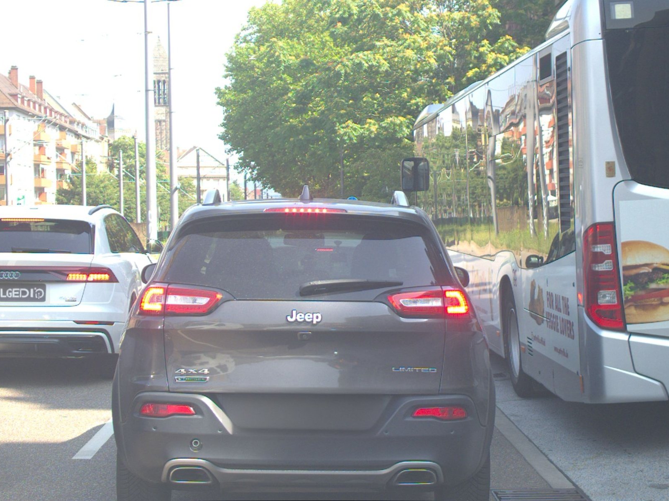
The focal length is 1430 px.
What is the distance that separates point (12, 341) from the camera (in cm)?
1268

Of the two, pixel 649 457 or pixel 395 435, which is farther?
pixel 649 457

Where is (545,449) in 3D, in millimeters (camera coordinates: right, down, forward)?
(1440, 1351, 9797)

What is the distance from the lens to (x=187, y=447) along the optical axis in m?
6.30

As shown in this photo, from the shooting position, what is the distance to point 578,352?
9.72 metres

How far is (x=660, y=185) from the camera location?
8829 millimetres

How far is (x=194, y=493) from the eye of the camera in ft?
21.7

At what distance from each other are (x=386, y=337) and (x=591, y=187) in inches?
120

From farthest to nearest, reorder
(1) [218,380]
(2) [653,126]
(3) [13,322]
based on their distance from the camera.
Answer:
(3) [13,322]
(2) [653,126]
(1) [218,380]

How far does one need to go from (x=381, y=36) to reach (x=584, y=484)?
57.5 metres

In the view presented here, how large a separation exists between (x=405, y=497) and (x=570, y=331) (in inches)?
102

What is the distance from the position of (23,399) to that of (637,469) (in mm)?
5588

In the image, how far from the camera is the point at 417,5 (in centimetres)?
6317

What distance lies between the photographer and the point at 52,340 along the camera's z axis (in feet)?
41.4

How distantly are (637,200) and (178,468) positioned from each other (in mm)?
3721

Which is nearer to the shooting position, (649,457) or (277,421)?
(277,421)

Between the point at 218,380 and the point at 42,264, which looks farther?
the point at 42,264

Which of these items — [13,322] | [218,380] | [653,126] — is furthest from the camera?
[13,322]

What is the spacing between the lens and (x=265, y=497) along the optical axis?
659 centimetres

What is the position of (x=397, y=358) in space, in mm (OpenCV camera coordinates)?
(279, 473, 6342)

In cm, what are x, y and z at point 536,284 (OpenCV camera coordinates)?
(159, 26, 1132)

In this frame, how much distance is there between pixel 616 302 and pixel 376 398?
9.89ft

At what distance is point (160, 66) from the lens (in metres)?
44.9
